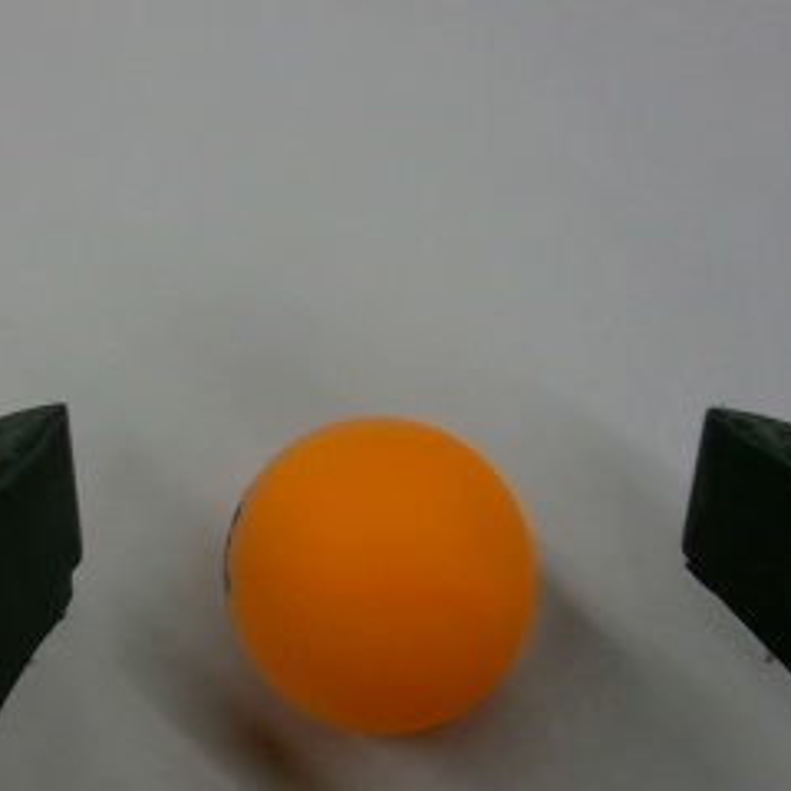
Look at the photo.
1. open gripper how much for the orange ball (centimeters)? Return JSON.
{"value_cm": 3.8}
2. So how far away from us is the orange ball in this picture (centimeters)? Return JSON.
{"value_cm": 8.0}
